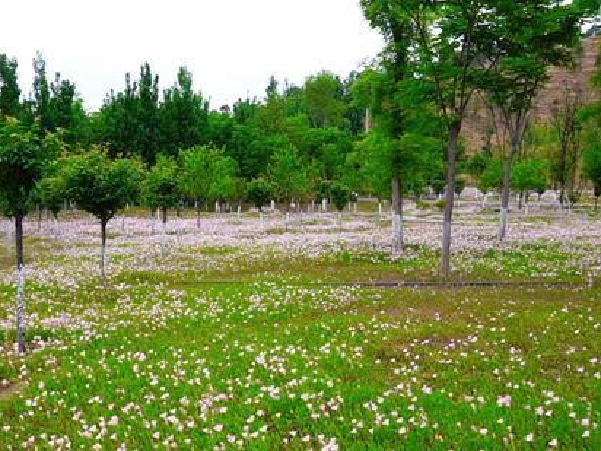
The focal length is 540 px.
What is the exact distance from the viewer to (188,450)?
729 centimetres

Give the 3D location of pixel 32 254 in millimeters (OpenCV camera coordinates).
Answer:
(-16690, 1821, 32628)

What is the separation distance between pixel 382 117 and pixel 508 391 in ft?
72.3

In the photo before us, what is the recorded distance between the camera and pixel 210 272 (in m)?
24.7

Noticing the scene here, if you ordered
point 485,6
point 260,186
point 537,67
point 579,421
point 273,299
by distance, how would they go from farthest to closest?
point 260,186
point 537,67
point 485,6
point 273,299
point 579,421

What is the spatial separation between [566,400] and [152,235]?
39409 mm

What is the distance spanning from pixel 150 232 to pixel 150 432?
40.9 meters

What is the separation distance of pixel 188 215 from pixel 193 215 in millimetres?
776

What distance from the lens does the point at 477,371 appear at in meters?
9.98

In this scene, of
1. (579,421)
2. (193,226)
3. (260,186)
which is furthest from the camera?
(260,186)

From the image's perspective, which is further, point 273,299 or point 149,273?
point 149,273

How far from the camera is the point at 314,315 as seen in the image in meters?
15.2

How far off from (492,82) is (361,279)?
1021 centimetres

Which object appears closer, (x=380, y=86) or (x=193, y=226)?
(x=380, y=86)

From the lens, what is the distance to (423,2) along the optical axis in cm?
2087

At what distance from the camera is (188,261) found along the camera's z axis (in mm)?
27863

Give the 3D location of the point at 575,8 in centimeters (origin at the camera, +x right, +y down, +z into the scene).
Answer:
(1086, -862, 2217)

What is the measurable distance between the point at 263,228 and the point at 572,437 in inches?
1675

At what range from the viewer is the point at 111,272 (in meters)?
24.6

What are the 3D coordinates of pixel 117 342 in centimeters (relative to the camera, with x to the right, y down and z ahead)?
(-437, 278, 1261)

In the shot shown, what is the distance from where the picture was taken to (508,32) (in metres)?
21.9

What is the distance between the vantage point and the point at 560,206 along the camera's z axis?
233ft

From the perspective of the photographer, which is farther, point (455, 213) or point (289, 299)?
point (455, 213)
